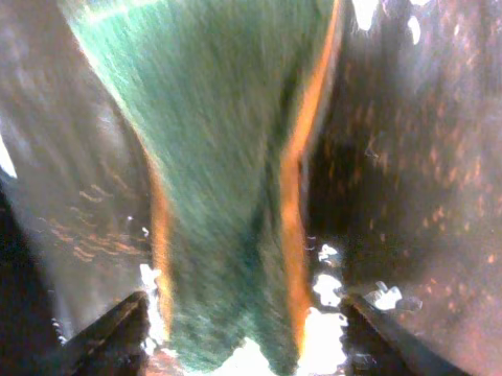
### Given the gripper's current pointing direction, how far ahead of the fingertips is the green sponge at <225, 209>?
Roughly 0.019 m

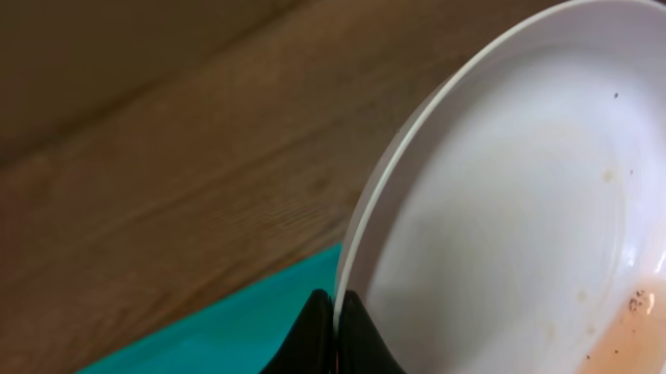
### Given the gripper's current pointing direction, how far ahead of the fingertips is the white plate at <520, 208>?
Roughly 0.024 m

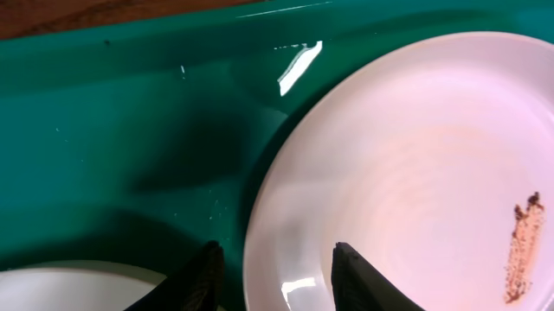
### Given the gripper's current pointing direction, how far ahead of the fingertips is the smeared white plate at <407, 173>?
Roughly 0.043 m

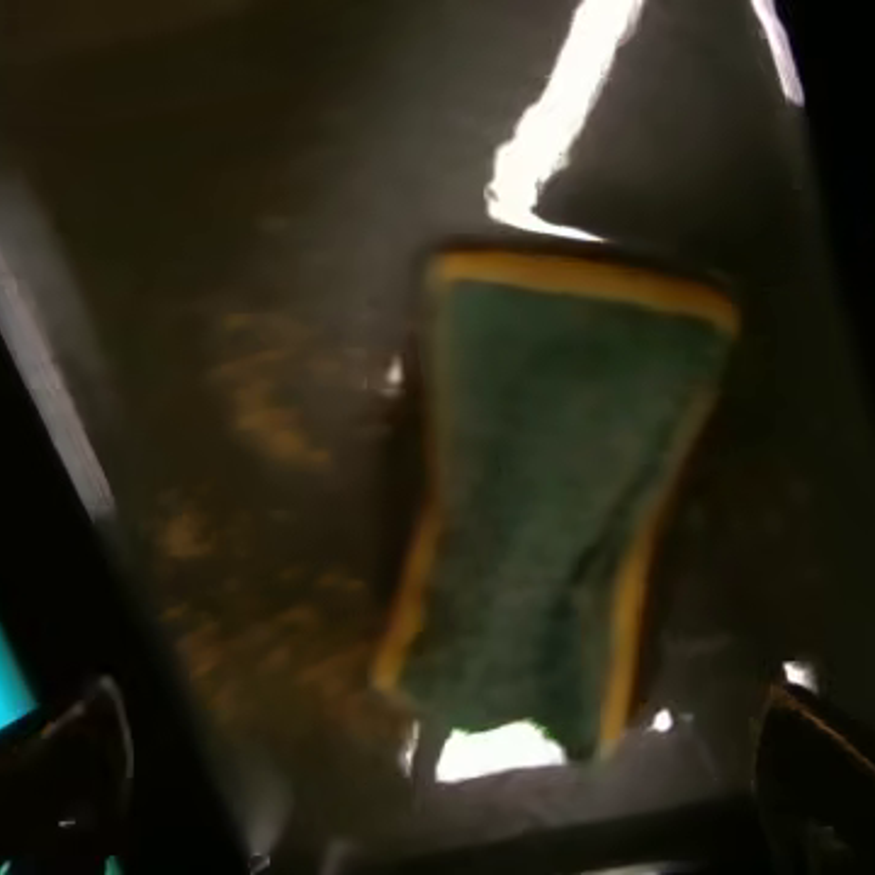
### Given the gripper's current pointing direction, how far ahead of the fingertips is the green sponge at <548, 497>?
Roughly 0.057 m

